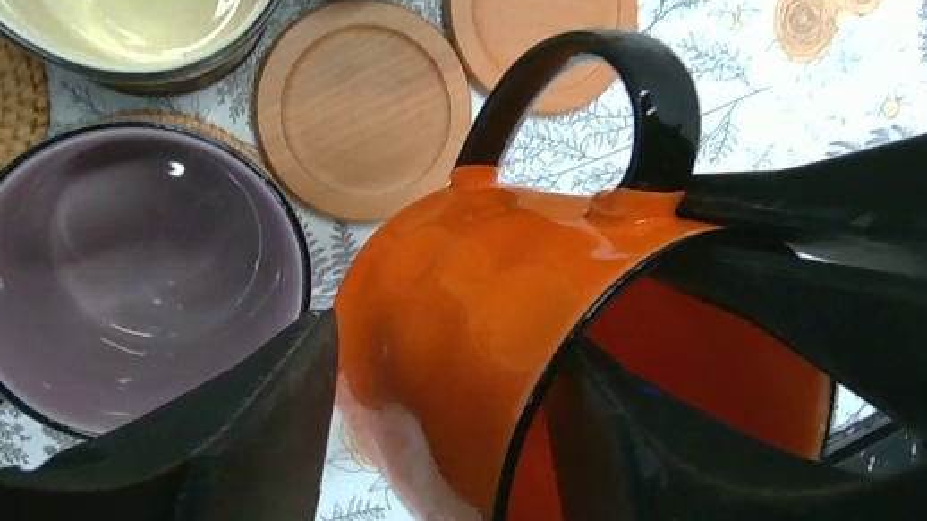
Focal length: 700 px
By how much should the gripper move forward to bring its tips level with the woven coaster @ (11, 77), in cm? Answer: 11.9 centimetres
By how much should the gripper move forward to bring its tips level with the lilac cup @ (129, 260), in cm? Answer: 8.1 centimetres
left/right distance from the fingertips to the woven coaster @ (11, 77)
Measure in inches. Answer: left 6.0 inches
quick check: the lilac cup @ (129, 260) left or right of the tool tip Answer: left
